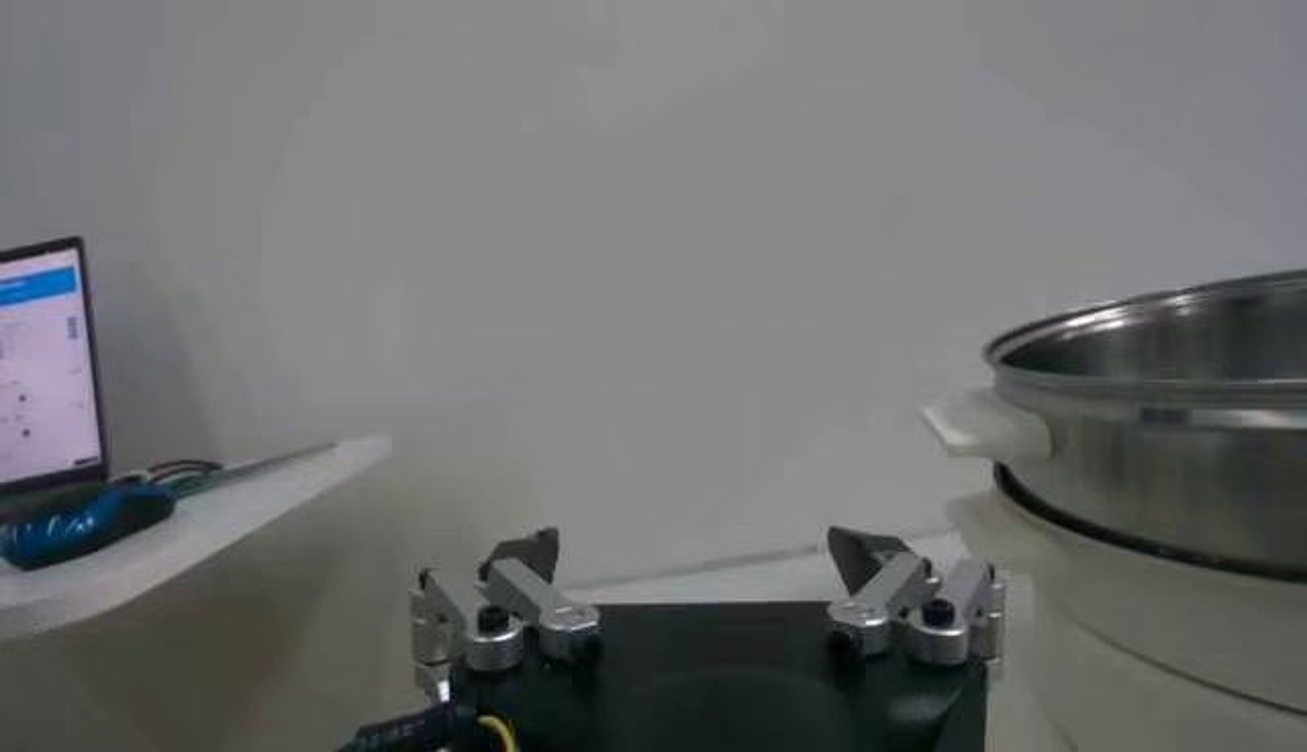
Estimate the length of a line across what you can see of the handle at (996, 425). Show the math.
Real span ≈ 5.6 cm
Opposite edges: (930, 425), (1046, 425)
Span in the image = 1046 - 930 = 116 px
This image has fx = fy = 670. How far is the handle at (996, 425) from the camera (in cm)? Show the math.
Distance = focal length · real span / span in the image = 670 · 5.6 / 116 = 32.3 cm
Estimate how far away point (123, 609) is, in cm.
79.6
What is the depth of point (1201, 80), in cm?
58.1
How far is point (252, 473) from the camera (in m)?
0.556
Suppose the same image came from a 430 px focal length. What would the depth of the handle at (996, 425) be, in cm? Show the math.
Distance = focal length · real span / span in the image = 430 · 5.6 / 116 = 20.8 cm
